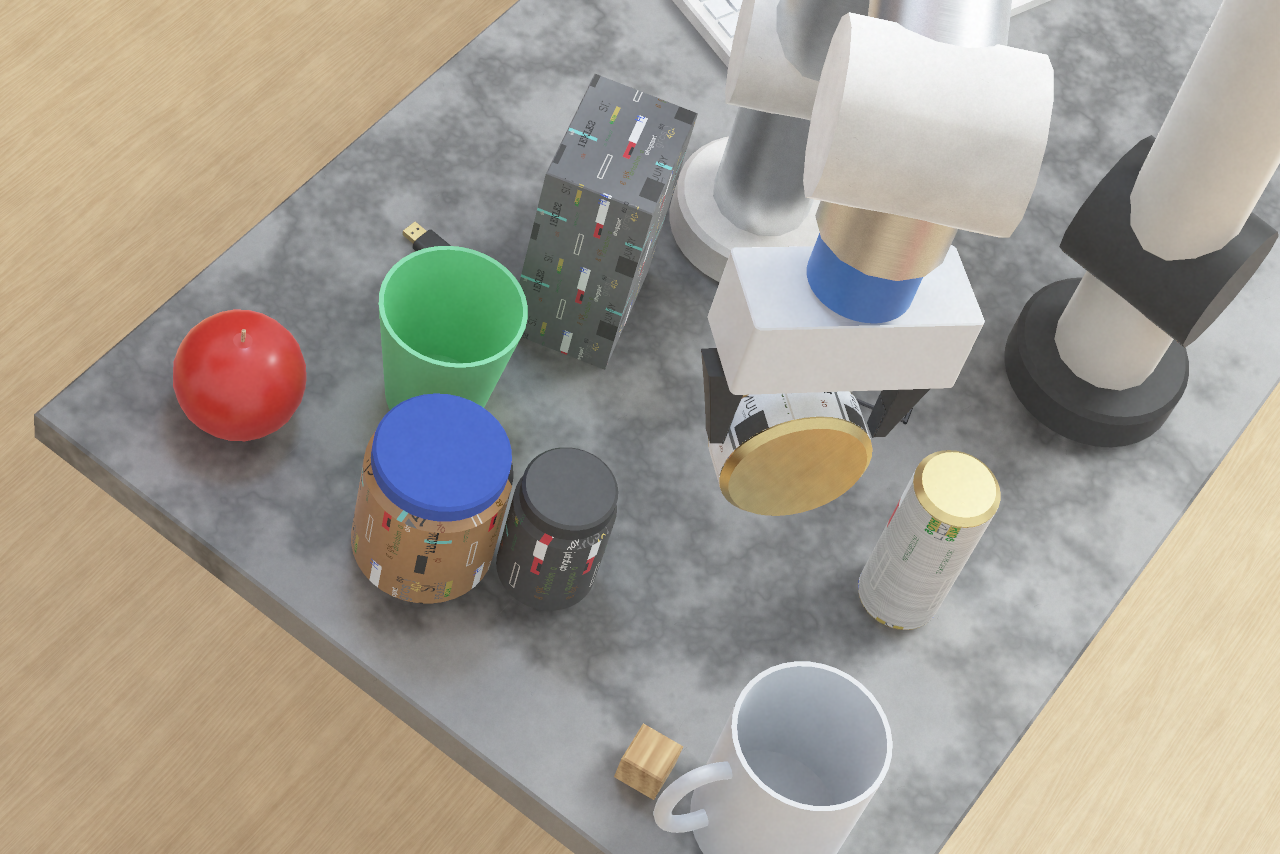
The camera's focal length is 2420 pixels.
How wide is the cube at (648, 761), so I know how far to open the claw? Report lengths in cm.

About 3 cm

How wide do my fingers need to spread to hold the can at (928, 539)? Report lengths in cm.

About 5 cm

How far away does the can at (928, 539) sit from the point where this was shot? Report lengths in cm.

About 142 cm

